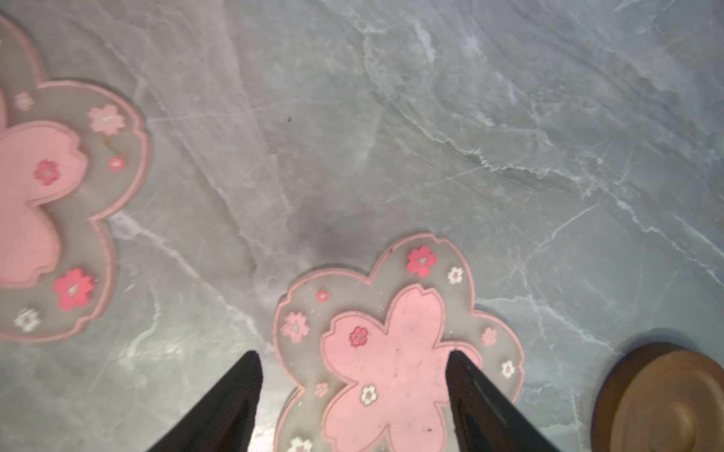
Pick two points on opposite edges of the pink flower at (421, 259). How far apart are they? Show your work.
Actual size ≈ 1.7 cm
Edges: (413, 273), (429, 248)
Size in the image = √((429 − 413)² + (273 − 248)²) = 30 px
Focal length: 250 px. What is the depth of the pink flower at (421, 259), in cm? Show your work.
Depth = focal length × actual size / size in the image = 250 × 1.7 / 30 = 14.2 cm
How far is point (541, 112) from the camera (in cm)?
16.7
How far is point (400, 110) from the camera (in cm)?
15.3
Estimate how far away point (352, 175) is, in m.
0.148
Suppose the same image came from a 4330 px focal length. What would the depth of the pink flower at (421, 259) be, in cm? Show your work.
Depth = focal length × actual size / size in the image = 4330 × 1.7 / 30 = 245.4 cm
